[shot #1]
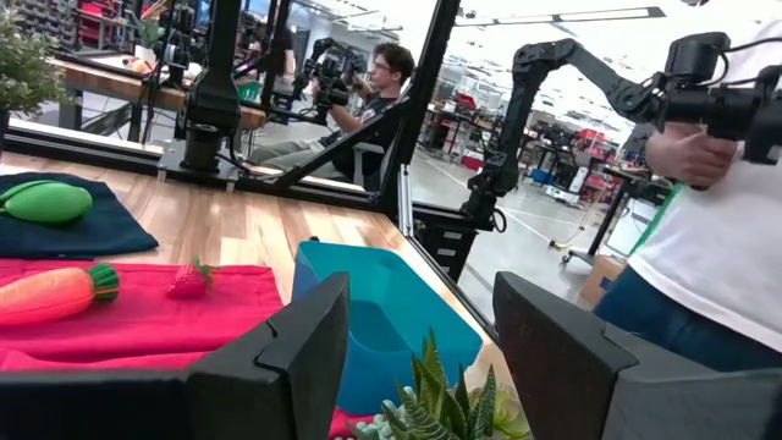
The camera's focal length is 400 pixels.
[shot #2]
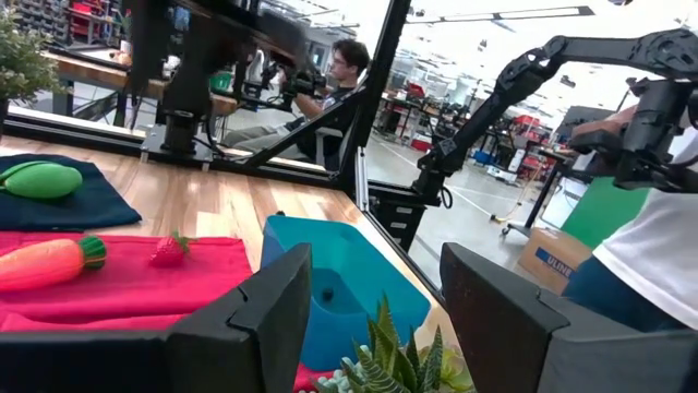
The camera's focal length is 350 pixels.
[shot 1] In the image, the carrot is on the left.
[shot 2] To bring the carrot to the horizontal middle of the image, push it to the right.
